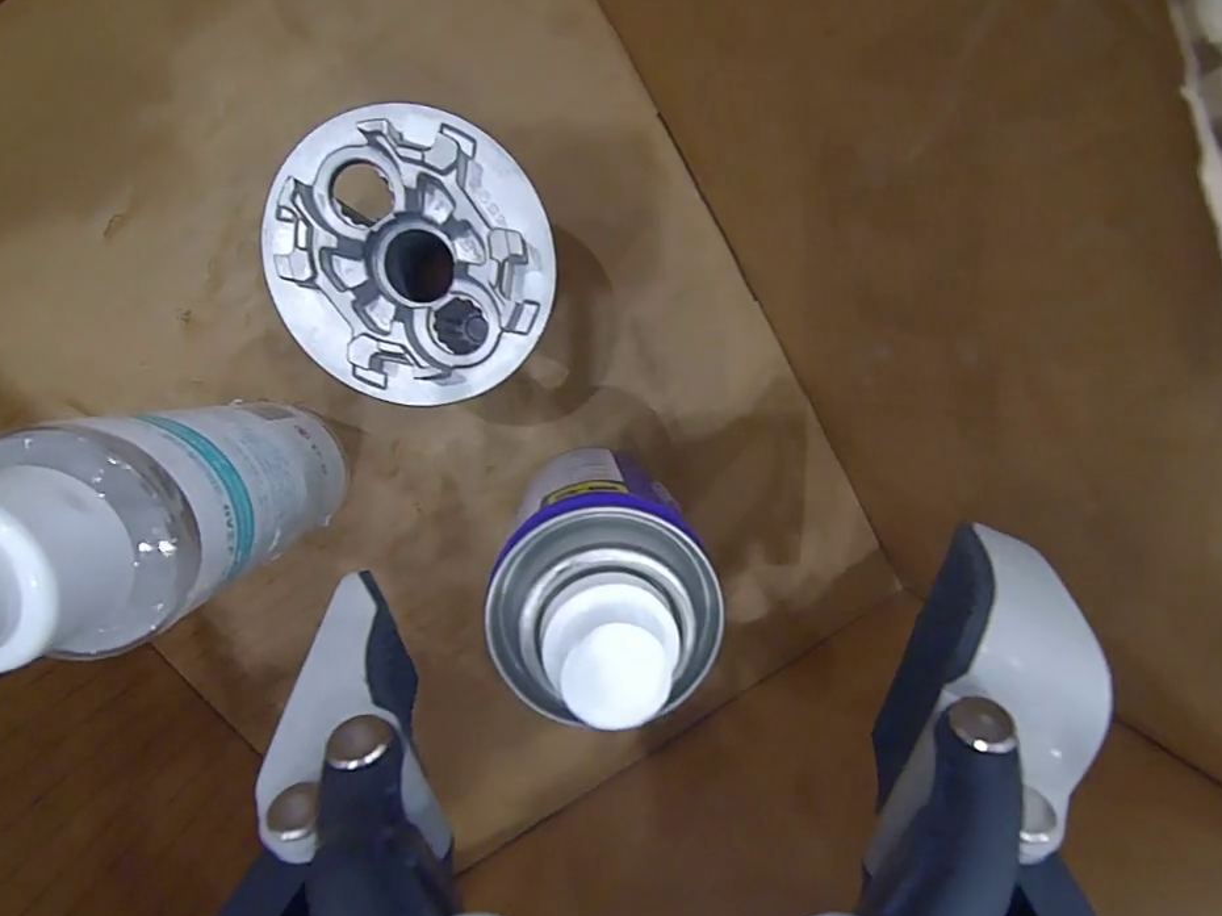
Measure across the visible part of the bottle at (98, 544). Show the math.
Physical size ~ 4.4 cm
Opposite edges: (75, 423), (119, 654)
Apparent size = sqrt((119 - 75)**2 + (654 - 423)**2) = 235 px
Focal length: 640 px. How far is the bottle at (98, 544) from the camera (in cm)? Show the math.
Depth = focal length * physical size / apparent size = 640 * 4.4 / 235 = 12.0 cm
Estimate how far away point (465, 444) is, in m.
0.198
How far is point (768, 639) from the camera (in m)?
0.234
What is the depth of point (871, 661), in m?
0.220
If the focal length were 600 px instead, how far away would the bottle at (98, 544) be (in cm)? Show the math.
Depth = focal length * physical size / apparent size = 600 * 4.4 / 235 = 11.2 cm
